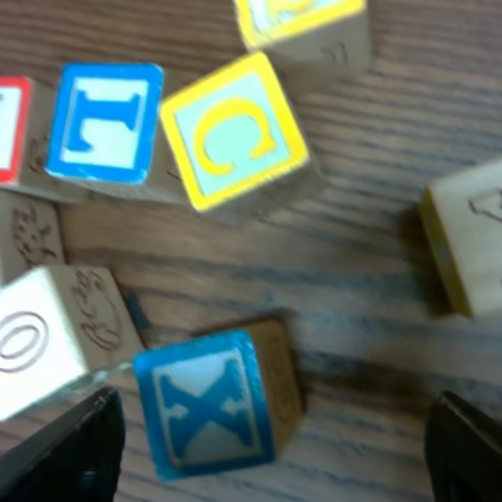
1. Planning a pinch grasp on the blue-faced block at pixel (218,388): how wide is it (millimetres)? Digits only.
39
2. what is distance of the blue-faced block at pixel (218,388) to the camera
Give it in millimetres. Digits only.
99
